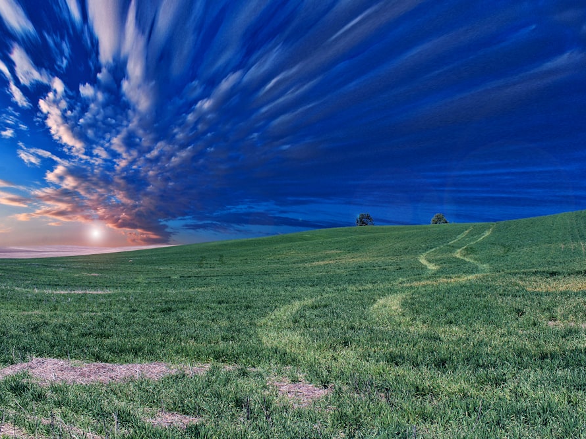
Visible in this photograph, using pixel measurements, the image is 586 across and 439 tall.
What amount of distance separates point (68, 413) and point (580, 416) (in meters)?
6.88

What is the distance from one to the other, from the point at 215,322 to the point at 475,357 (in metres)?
8.01

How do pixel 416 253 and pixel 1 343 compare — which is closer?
pixel 1 343

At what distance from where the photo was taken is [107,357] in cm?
756

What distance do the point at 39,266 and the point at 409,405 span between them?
192 ft

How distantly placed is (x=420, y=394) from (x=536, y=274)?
19.8 m

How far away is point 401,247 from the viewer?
5088 cm

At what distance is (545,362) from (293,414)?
505 centimetres

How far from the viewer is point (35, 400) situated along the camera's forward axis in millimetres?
5316

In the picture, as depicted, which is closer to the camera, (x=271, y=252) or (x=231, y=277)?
(x=231, y=277)

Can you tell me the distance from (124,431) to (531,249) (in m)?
43.6

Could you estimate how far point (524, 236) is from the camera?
48.1 m

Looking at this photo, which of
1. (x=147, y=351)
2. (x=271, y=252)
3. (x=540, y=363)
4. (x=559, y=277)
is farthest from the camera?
(x=271, y=252)

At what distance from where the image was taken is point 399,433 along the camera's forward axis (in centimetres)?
395

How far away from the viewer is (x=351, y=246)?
2289 inches

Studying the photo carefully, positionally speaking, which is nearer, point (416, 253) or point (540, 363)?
point (540, 363)

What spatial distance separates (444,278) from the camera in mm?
21157

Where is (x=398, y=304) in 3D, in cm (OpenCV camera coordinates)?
(431, 349, 1324)

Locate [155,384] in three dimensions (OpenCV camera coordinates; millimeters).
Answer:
(-2409, 2911, 5821)

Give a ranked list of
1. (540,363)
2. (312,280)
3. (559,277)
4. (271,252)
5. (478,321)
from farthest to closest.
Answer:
(271,252), (312,280), (559,277), (478,321), (540,363)

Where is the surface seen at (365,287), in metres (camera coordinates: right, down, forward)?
(4.24, 4.02, 18.97)

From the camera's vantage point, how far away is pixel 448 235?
59.1m

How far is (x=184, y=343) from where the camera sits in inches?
334
